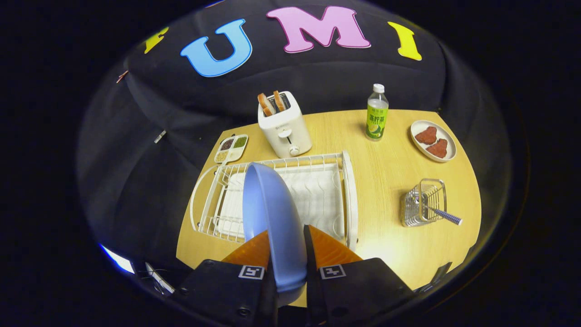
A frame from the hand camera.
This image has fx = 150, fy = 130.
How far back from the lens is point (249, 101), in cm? 62.8cm, roughly.
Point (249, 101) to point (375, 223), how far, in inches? Best guess: 29.4in.
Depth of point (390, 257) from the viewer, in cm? It's roughly 23.0cm from the lens.
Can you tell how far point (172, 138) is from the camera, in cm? I'd say 67.7cm.
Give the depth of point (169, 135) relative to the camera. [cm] It's about 65.5cm away.
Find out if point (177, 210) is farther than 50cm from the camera Yes
